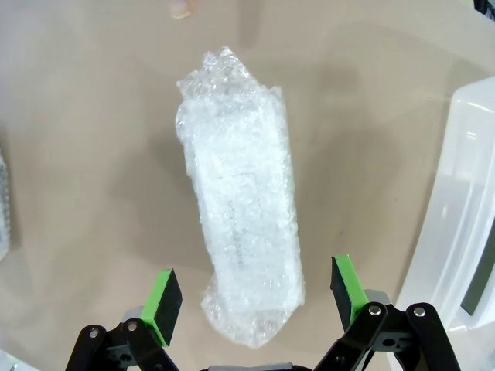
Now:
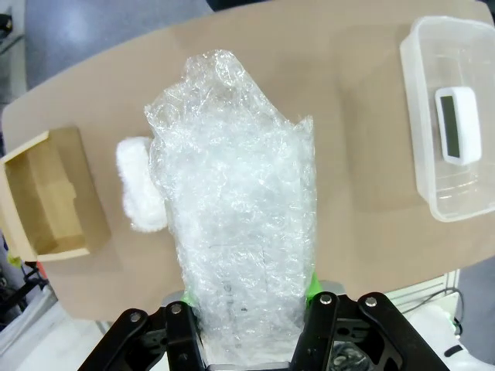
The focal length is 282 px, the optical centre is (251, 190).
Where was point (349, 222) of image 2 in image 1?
[256, 354]
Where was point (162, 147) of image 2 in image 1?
moved
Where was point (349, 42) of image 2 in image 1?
[367, 50]
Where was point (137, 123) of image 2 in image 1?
out of view
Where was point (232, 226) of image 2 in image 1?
moved
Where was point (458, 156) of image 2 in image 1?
[470, 313]
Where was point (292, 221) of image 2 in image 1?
moved
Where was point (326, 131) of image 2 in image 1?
hidden
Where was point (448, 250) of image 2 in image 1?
out of view
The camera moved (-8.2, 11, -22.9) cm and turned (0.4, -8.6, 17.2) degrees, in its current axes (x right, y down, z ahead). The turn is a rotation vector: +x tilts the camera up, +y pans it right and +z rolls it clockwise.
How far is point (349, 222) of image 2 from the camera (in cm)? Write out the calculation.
In image 1: (256, 354)
Lens distortion: too large to triangulate
Estimated depth ≈ 49.9 cm
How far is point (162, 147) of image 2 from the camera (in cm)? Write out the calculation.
In image 1: it moved, so can't triangulate
Estimated depth ≈ 10.5 cm
